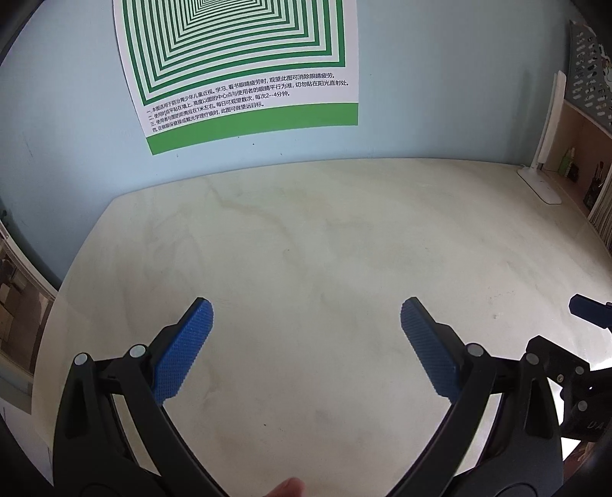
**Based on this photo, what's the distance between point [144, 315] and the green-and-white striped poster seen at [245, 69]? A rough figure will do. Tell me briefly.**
0.45 meters

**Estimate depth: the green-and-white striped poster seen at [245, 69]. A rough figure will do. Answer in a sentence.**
It's roughly 0.34 meters from the lens.

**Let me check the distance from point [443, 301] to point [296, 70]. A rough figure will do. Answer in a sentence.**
I get 0.44 meters.

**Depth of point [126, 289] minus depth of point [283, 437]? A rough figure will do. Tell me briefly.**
by 0.13 meters

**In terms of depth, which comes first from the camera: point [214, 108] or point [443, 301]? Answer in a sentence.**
Point [443, 301] is closer to the camera.

